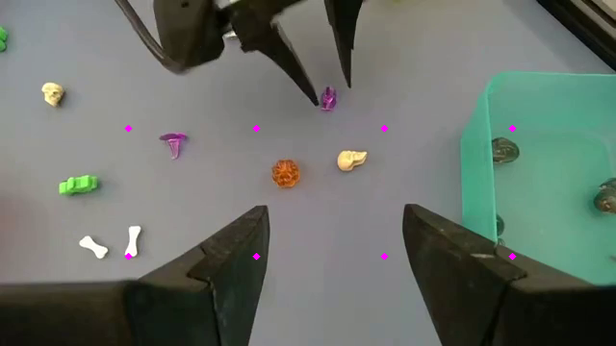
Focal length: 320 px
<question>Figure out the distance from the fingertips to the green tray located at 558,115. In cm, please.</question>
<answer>roughly 22.7 cm</answer>
